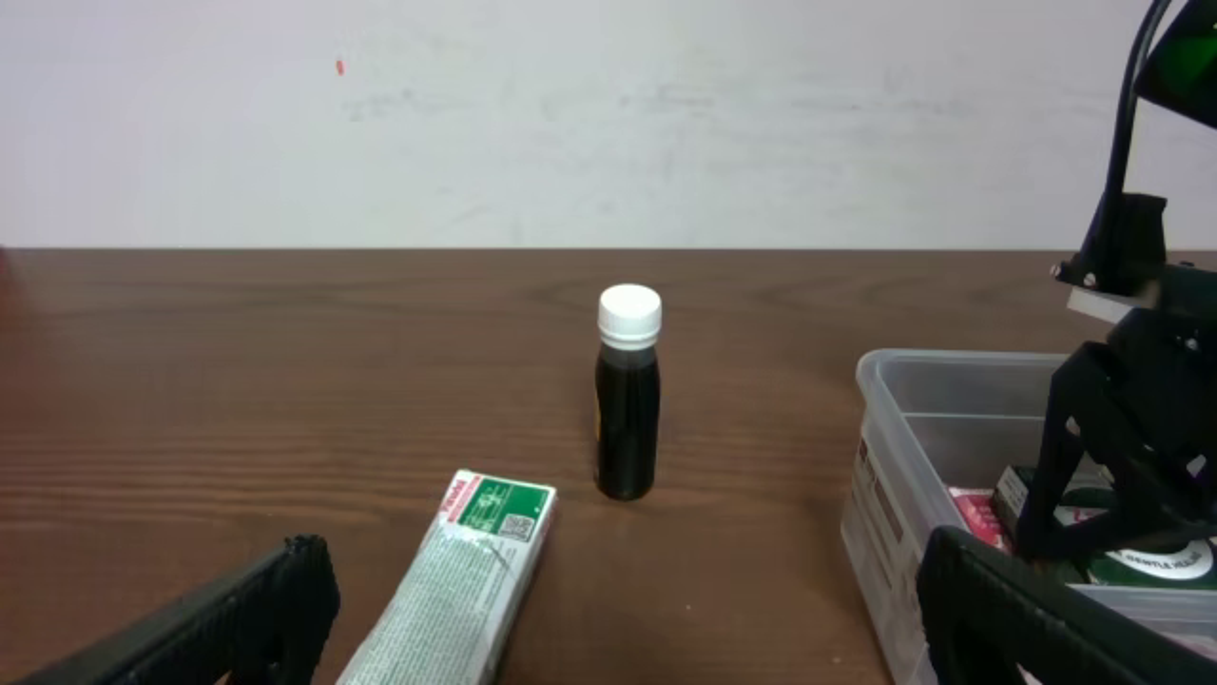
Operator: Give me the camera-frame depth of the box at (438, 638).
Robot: Along the camera's viewing axis, the box at (438, 638) is 9.1 in out.
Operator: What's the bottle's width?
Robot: The breadth of the bottle is about 1.2 in.
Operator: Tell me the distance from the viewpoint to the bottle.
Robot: The picture puts the bottle at a depth of 11.3 in.
